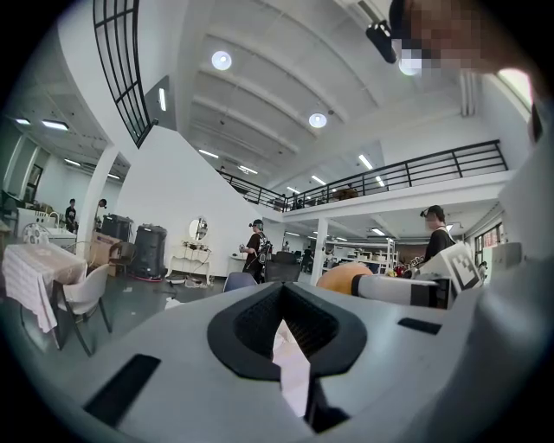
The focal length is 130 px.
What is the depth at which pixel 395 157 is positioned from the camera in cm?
260.3

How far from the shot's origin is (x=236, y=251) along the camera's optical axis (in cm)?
327.2

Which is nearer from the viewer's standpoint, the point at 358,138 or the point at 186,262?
the point at 186,262

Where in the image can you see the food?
[342, 277]

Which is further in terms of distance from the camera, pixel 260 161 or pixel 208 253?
pixel 260 161

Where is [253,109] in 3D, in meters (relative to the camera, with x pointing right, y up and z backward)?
(-0.948, 4.078, -3.959)

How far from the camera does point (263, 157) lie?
6.38m

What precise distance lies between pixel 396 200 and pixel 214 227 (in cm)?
427.9

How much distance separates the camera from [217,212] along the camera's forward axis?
305.4cm

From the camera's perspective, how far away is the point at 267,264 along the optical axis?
1680mm

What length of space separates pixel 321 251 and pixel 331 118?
4619 millimetres

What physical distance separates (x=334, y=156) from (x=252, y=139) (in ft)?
12.04

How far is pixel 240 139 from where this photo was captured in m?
5.40

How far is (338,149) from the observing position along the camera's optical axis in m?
4.16

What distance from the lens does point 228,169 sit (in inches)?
289.27

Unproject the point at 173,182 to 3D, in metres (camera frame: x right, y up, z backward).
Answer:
(-2.379, 0.845, -2.437)

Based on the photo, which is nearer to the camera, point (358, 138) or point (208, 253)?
point (208, 253)

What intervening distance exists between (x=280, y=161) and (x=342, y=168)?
315.2 centimetres
